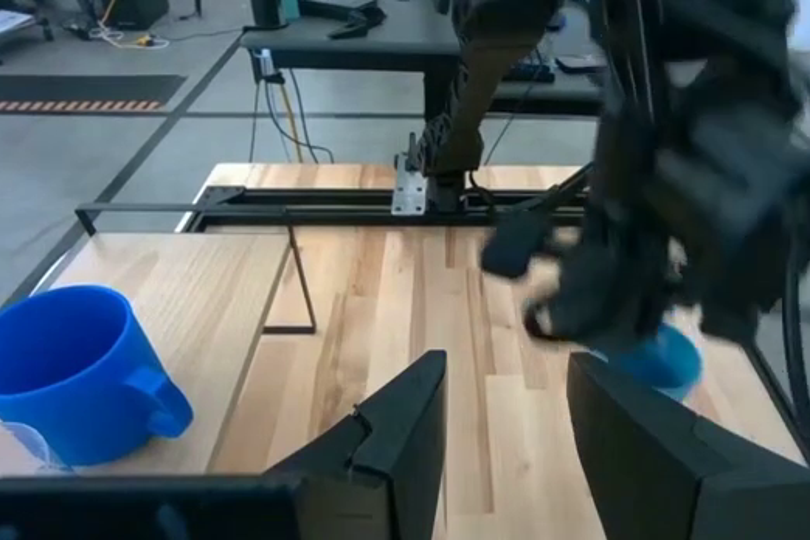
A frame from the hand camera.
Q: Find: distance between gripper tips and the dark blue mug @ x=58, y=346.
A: 33.8 cm
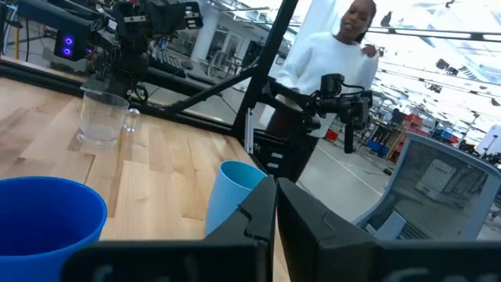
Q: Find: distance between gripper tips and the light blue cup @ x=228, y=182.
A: 22.0 cm
